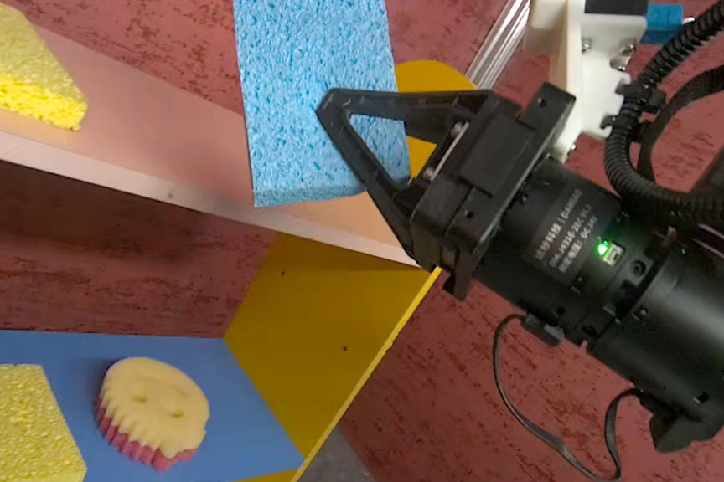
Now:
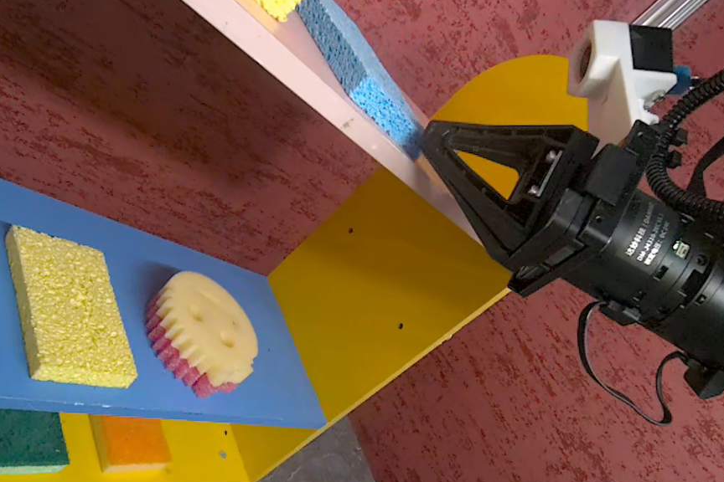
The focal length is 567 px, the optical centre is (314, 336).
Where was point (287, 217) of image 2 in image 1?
[237, 277]
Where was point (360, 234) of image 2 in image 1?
[291, 274]
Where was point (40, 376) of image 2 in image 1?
out of view
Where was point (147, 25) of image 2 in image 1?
hidden
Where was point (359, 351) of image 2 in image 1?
[316, 383]
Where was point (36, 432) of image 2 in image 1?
out of view
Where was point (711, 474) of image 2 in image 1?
hidden
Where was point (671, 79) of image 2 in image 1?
moved
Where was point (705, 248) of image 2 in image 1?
moved
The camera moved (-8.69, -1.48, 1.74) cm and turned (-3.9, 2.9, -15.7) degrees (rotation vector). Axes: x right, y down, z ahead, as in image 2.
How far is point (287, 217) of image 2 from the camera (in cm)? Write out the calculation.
Match in image 1: (237, 277)
Lens distortion: small, but non-square pixels can throw off triangulation
Depth by eye ~ 85.1 cm
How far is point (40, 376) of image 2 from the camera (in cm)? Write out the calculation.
Match in image 1: out of view, so can't triangulate
Depth by eye ~ 38.0 cm
